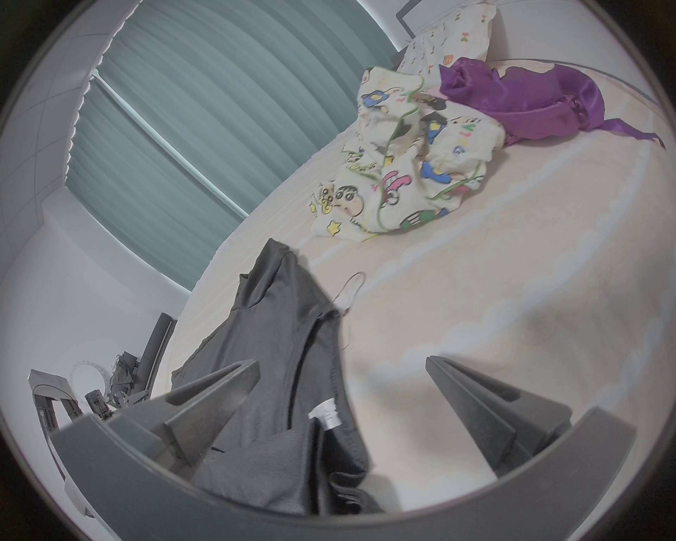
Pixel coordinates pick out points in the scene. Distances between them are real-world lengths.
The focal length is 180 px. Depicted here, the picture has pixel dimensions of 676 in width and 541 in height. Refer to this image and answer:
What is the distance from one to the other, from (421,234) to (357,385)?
0.441 ft

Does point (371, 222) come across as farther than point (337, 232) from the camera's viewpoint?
No

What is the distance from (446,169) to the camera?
13.4cm

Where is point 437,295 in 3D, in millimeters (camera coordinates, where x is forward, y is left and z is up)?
(117, -69, -18)

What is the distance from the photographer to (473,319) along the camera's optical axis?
0.09 metres

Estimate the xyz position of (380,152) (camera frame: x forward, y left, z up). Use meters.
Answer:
(0.198, -0.053, 0.145)

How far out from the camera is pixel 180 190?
1.26 metres

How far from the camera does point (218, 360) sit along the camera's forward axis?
247mm

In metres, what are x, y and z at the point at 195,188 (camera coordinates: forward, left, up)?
(1.286, 1.263, 0.723)

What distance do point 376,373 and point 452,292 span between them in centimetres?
7.6

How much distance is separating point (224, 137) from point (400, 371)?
1708 millimetres

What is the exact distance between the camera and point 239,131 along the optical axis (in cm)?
106.4

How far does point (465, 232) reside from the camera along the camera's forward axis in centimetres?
12.7

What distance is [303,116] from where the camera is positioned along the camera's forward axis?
1072 mm

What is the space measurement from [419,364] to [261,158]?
5.297ft

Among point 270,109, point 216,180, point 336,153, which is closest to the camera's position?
point 336,153

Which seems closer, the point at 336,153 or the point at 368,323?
the point at 368,323

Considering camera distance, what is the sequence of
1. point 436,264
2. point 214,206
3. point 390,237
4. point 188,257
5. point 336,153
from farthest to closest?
1. point 188,257
2. point 214,206
3. point 336,153
4. point 390,237
5. point 436,264

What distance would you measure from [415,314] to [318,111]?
1.52 metres

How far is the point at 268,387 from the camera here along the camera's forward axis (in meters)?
0.16

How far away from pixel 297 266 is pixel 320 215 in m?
0.08

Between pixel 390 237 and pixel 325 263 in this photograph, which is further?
pixel 325 263

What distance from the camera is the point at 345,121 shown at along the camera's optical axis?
113.1cm
